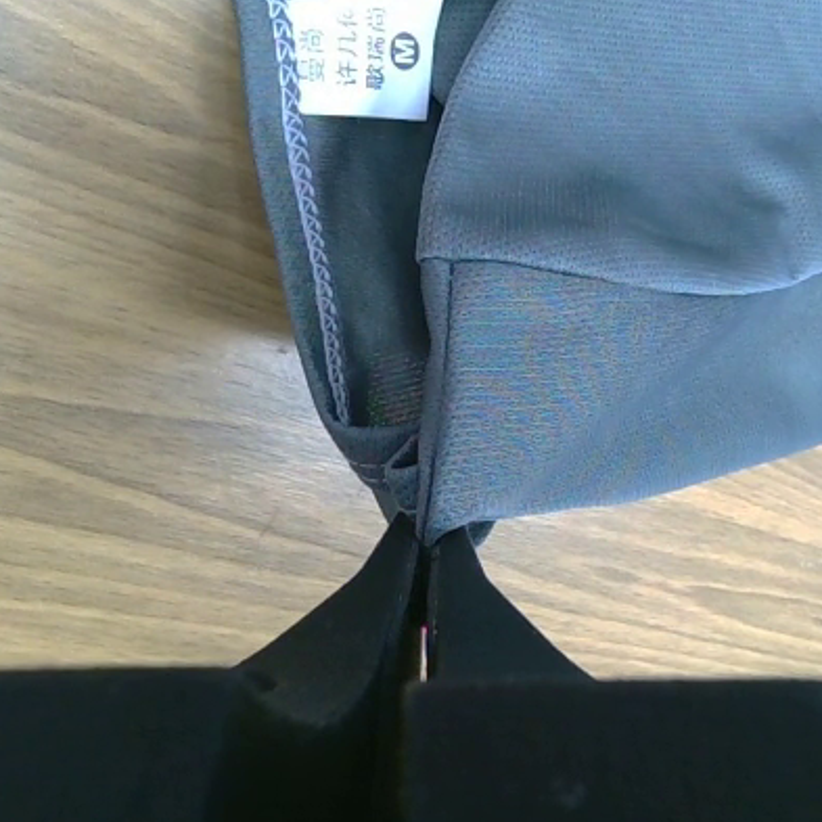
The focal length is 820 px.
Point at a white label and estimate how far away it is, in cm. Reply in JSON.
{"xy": [362, 40], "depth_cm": 16.2}
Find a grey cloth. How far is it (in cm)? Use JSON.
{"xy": [762, 185], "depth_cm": 20.3}
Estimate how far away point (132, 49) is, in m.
0.15
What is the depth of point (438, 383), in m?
0.16
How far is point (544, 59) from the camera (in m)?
0.17
